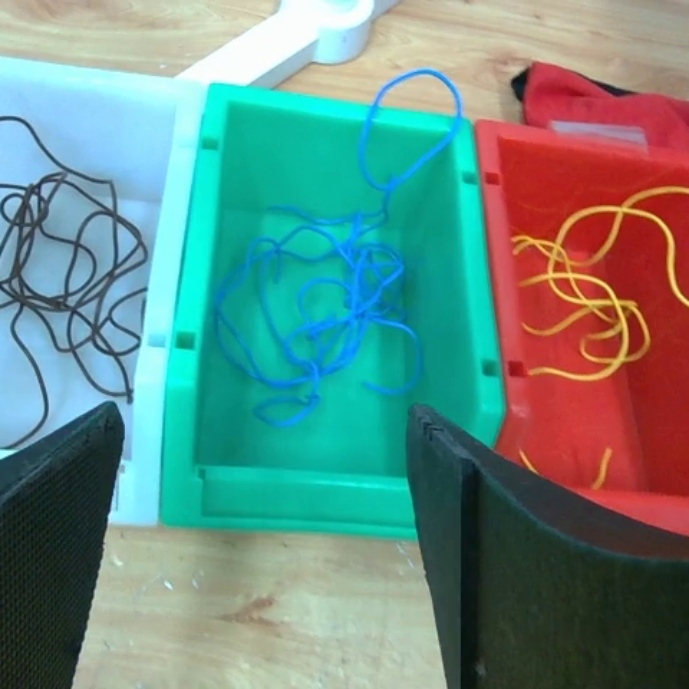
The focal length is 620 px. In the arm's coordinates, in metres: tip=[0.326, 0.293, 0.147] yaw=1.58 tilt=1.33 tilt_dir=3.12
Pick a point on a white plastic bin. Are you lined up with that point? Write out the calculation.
White plastic bin: at (111, 118)
Spot straight below the gripper: (242, 502)
Gap right in the image ≈ -0.066 m
Gap up in the image ≈ 0.161 m
Image right, in the arm's axes = (cos(yaw), sin(yaw)) = (cos(1.58), sin(1.58)) = (-0.009, 1.000)
Image up, in the arm's axes = (-sin(yaw), cos(yaw)) = (-1.000, -0.009)
Move = gap right * image right + gap up * image up = -0.066 * (-0.009, 1.000) + 0.161 * (-1.000, -0.009) = (-0.160, -0.067) m
New position = tip + move = (0.326, 0.293) + (-0.160, -0.067) = (0.166, 0.226) m
Length of the move = sqrt((-0.160)^2 + (-0.067)^2) = 0.173 m
Lined up (within 0.02 m)? 0.173 >= 0.02, so no
